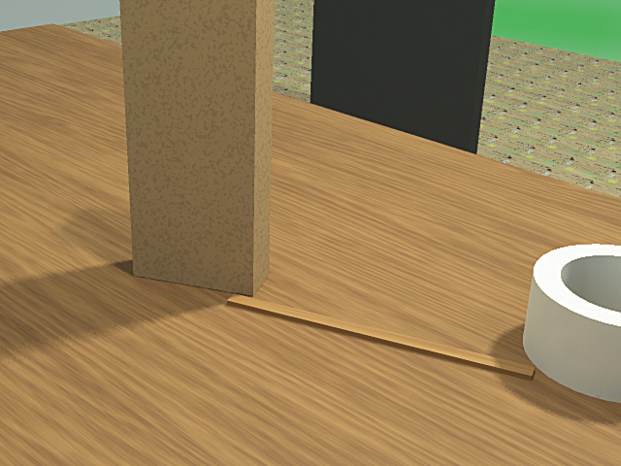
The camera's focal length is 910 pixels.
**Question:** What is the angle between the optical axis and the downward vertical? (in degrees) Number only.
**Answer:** 65

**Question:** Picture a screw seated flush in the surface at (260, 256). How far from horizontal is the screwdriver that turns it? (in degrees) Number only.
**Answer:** 0

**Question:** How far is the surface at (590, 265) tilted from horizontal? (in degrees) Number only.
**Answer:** 90

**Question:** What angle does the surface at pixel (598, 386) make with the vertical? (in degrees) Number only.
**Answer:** 0

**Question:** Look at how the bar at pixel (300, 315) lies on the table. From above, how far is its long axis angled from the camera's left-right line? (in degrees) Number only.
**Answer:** 23

